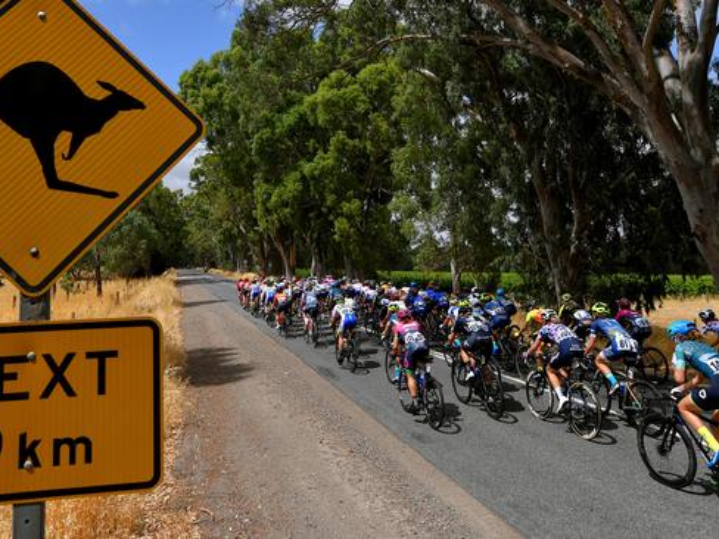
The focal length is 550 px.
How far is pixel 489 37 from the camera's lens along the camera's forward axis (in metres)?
14.5

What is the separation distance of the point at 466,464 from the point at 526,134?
14077 millimetres

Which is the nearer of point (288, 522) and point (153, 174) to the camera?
point (153, 174)

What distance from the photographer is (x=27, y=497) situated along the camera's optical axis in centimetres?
160

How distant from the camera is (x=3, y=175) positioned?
170cm

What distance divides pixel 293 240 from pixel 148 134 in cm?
4639

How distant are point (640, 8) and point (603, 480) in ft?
45.1

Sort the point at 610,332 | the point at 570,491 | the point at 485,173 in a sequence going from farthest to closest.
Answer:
the point at 485,173 → the point at 610,332 → the point at 570,491

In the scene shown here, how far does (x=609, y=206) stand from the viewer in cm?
1822

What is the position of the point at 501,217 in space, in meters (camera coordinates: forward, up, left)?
(20.23, 1.91, -5.17)

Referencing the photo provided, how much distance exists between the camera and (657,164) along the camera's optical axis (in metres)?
17.4

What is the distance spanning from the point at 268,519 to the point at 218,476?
4.88 ft

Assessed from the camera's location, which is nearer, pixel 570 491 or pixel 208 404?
pixel 570 491

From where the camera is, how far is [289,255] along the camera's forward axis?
50.3 meters

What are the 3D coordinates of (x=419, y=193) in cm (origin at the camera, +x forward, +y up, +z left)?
(2773, 380, -298)

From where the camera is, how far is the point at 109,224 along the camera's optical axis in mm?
1794

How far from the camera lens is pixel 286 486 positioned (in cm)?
655

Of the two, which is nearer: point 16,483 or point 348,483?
point 16,483

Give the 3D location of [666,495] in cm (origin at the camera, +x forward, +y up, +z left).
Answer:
(617, -250, -339)

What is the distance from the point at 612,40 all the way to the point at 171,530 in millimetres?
14491

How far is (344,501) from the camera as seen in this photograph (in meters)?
6.13

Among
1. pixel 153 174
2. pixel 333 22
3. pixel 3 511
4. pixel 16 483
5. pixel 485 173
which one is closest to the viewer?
pixel 16 483

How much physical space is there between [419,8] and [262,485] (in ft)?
47.2
